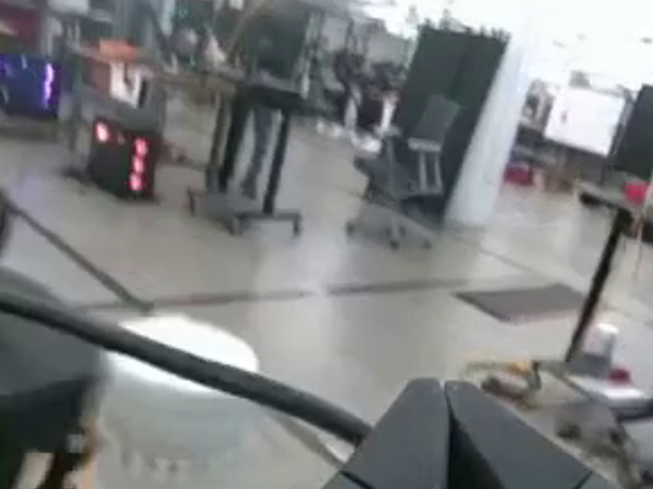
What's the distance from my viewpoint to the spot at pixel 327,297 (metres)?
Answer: 4.026 m
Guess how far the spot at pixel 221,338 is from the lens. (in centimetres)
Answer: 54.1 cm
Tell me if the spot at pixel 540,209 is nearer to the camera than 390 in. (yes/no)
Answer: yes
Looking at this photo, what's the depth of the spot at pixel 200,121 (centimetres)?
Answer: 549.0 cm
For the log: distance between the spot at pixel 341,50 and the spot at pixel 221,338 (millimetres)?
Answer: 5168 mm
